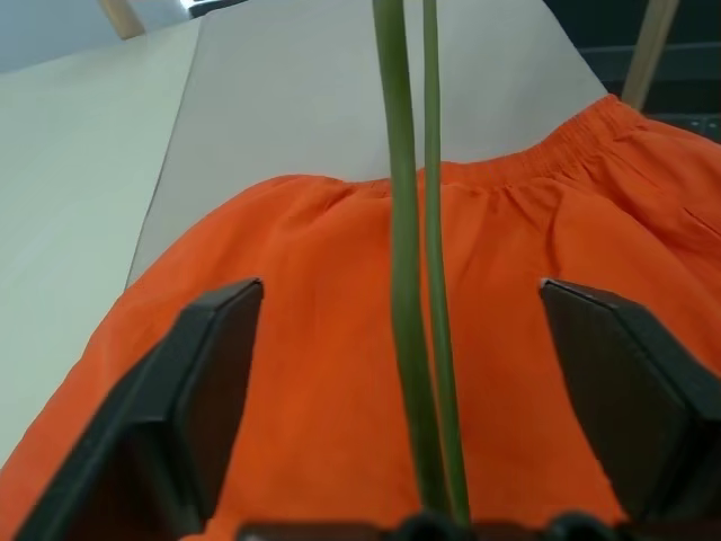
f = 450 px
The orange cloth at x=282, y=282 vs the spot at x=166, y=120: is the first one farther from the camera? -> nope
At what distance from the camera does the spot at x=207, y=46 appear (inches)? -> 18.8
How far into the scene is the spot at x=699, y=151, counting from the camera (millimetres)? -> 203
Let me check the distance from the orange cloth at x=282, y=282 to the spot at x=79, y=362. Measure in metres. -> 0.108
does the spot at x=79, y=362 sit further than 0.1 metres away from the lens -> yep
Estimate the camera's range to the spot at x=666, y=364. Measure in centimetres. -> 6.8
